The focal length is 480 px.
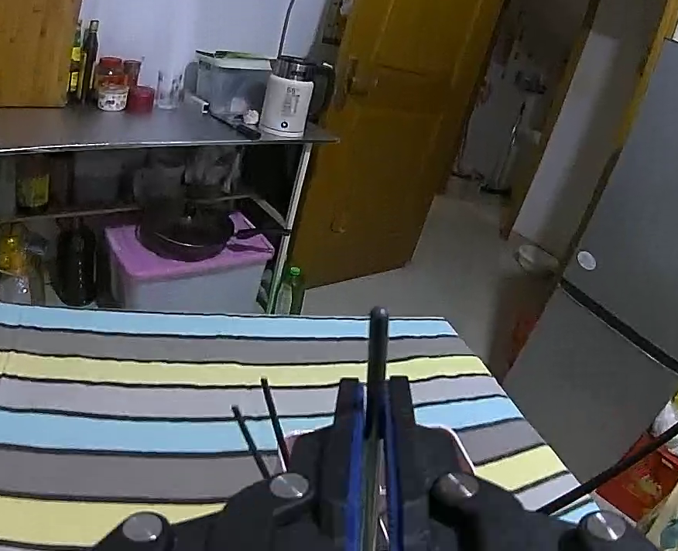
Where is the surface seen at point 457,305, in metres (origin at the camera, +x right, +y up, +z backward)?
(0.577, -0.148, -2.288)

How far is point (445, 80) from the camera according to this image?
6.154 feet

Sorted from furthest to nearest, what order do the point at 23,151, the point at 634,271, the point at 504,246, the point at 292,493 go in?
the point at 504,246
the point at 634,271
the point at 23,151
the point at 292,493

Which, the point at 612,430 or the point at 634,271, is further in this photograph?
the point at 612,430

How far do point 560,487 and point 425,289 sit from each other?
6.116 feet

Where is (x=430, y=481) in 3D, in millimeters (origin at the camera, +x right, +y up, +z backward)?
(17, -39, -83)

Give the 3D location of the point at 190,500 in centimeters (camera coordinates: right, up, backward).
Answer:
(-14.2, -21.0, -39.6)

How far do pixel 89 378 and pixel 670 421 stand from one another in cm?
149.9

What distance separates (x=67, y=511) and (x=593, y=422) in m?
1.372

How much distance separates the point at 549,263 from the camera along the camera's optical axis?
111.54 inches

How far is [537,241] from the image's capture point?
10.104ft

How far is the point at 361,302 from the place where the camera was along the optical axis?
2.097 metres

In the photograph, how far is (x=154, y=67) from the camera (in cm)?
143.0

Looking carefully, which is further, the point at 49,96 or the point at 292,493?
the point at 49,96

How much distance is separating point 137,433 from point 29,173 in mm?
1164

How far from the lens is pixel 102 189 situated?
1422mm

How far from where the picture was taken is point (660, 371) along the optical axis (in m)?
1.070

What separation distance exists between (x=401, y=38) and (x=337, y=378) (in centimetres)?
142.6

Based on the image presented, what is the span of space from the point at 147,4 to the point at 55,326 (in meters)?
1.228

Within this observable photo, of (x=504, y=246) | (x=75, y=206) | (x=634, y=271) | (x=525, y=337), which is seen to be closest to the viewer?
(x=634, y=271)

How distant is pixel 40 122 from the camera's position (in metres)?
1.060

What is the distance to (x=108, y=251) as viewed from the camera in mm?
1424
